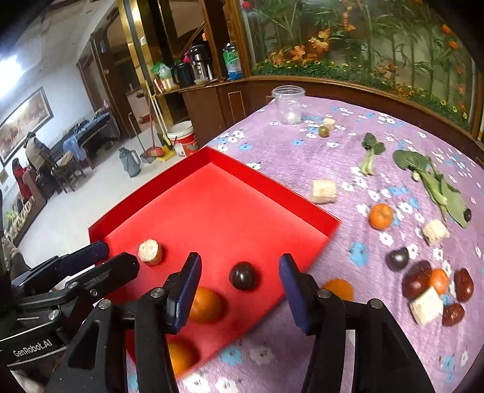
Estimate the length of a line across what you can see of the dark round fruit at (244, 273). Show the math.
Physical span ~ 2.8 cm
Endpoints: (244, 261), (244, 291)
Span in the image = 291 - 261 = 30 px
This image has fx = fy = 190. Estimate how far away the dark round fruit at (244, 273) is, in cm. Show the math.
Distance from the camera = focal length * physical span / span in the image = 190 * 2.8 / 30 = 17.7 cm
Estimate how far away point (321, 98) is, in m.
0.507
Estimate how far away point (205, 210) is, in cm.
24.1
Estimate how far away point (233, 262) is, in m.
0.189
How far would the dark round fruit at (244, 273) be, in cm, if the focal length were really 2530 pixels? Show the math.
Distance from the camera = focal length * physical span / span in the image = 2530 * 2.8 / 30 = 236.1 cm
